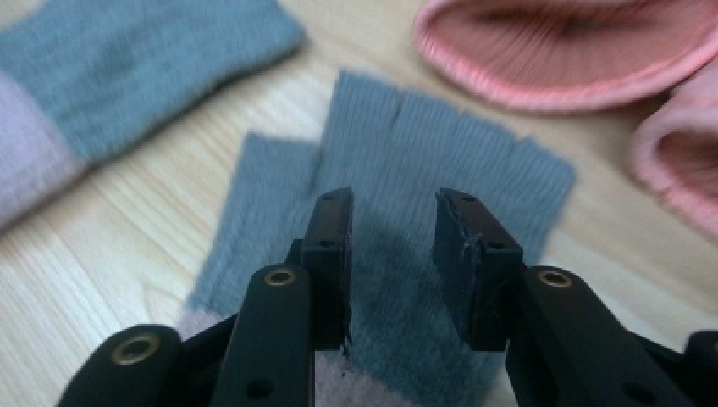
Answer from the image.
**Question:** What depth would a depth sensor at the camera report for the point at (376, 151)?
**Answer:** approx. 13.7 centimeters

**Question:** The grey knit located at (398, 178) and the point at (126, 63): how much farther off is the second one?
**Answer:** approx. 2.4 centimeters

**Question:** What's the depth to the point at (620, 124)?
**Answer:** approx. 14.6 centimeters

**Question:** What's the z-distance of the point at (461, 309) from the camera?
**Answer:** approx. 8.0 centimeters

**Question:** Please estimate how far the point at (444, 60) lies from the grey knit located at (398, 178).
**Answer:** approx. 5.4 centimeters

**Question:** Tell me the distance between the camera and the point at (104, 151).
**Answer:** approx. 13.5 centimeters

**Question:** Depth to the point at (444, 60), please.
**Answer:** approx. 14.3 centimeters

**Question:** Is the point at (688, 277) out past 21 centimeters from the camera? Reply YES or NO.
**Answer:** NO

